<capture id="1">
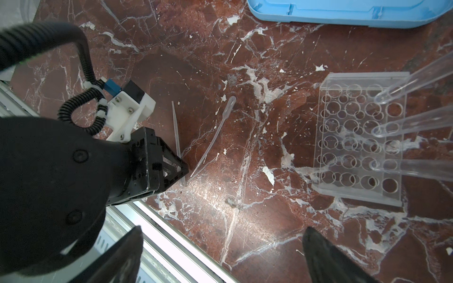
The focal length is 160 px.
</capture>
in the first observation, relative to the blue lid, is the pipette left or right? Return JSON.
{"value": "left"}

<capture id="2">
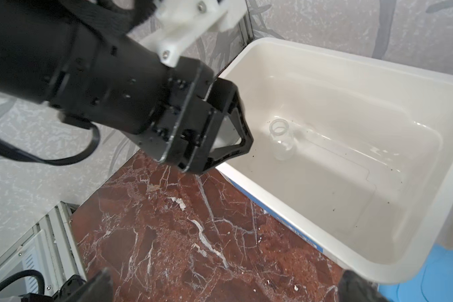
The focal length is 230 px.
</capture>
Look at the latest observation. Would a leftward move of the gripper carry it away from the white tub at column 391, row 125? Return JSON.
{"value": true}

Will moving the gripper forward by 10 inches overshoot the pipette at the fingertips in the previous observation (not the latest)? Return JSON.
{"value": true}

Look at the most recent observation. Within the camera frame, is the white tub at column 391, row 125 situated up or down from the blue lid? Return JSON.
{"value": "up"}

